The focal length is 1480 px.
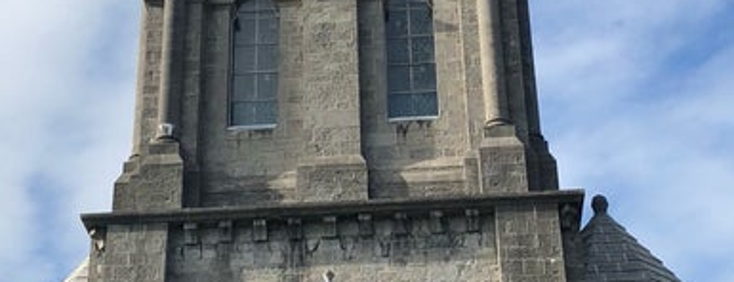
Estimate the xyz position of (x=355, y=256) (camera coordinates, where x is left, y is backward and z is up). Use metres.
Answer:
(0.20, -25.86, -2.01)

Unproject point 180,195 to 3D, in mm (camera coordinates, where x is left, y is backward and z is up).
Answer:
(3376, -26674, -981)

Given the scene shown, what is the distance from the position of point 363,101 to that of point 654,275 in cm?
681

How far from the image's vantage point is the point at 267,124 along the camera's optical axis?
2830 cm

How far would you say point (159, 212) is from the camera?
2624 centimetres

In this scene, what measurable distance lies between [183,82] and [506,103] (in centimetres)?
621

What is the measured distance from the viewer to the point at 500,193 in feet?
85.6

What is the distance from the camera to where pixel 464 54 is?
93.9ft

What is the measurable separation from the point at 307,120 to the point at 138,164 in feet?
10.8

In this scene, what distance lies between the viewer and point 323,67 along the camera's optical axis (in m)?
28.7

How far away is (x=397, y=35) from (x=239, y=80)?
3277mm

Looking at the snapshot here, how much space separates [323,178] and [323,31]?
140 inches

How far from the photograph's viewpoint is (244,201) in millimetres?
27096

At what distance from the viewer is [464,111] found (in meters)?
28.0

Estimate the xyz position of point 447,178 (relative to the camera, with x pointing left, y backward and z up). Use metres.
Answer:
(-1.46, -27.05, -0.68)

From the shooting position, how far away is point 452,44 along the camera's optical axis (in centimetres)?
2896

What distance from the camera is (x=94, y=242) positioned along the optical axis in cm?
2678

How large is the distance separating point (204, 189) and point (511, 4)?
282 inches
